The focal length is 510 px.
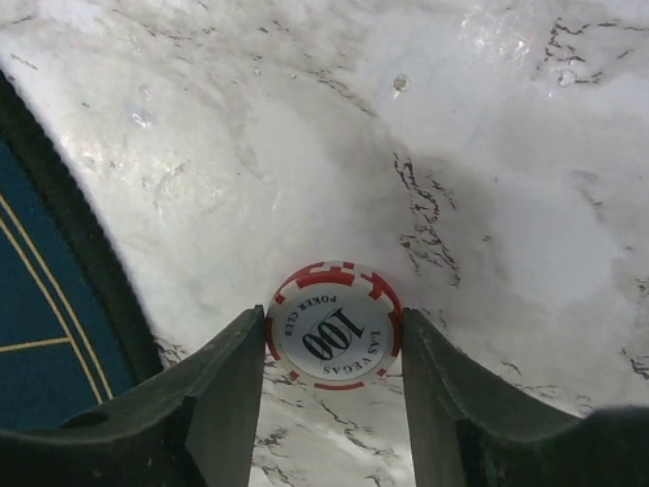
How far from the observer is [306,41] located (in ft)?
0.41

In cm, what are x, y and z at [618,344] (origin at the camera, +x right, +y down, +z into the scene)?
(8.8, 3.1, 14.8)

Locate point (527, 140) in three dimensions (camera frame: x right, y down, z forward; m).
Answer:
(0.052, -0.026, 0.127)

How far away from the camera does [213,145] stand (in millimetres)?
140

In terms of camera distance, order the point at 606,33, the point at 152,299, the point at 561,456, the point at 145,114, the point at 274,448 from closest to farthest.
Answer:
the point at 561,456, the point at 606,33, the point at 145,114, the point at 152,299, the point at 274,448

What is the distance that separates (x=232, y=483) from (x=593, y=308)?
0.11m

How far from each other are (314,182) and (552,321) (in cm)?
8.1

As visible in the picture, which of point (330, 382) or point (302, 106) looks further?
point (330, 382)

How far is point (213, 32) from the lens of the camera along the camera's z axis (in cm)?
12.8

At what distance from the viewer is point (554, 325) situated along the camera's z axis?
148mm

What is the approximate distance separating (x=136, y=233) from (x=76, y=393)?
0.216ft

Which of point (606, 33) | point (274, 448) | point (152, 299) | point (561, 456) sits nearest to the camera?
point (561, 456)

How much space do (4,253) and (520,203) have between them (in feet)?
0.49

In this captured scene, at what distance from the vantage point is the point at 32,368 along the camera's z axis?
0.575ft

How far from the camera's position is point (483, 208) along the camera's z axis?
0.447ft

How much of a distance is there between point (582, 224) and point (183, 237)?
0.368 ft

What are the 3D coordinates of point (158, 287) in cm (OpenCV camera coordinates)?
(-5.1, 1.4, 16.1)

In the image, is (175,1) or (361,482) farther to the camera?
(361,482)

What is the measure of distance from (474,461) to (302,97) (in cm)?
10.0

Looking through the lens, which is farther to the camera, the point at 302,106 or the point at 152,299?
the point at 152,299

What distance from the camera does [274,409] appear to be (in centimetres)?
17.6

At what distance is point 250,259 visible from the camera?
0.500 feet

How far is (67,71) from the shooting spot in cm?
13.7
